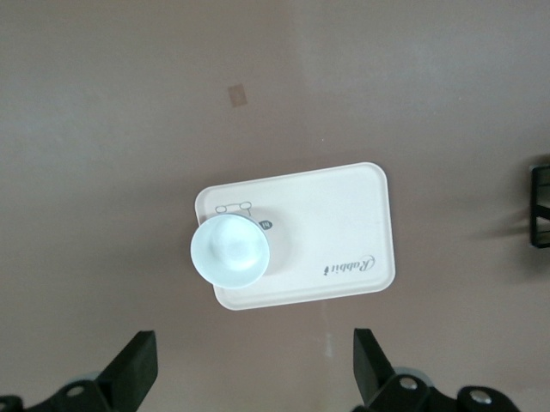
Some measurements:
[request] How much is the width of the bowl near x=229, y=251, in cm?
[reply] 12.0 centimetres
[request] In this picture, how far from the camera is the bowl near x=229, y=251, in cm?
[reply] 54.7 centimetres
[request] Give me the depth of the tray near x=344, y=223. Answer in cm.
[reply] 54.3 centimetres
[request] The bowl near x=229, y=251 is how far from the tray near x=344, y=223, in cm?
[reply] 19.4 centimetres
